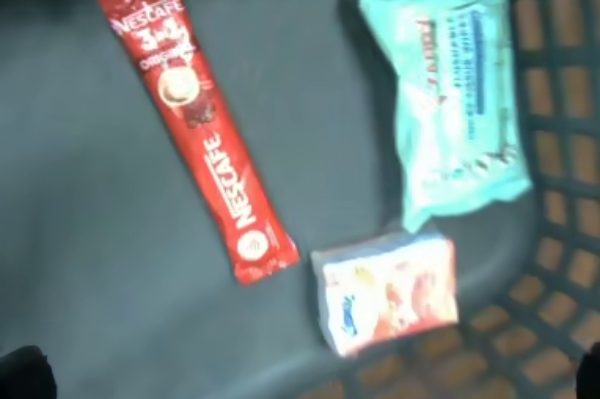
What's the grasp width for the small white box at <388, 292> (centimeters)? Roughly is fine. Something like 6 cm.
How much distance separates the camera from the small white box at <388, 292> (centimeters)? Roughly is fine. Approximately 28 cm.
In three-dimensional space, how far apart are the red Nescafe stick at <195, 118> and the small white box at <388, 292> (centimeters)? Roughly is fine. It comes to 14 cm.
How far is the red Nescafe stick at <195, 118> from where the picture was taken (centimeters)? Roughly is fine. I'd say 24 cm.
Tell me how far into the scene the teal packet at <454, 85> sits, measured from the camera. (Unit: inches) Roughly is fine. Around 10 in.
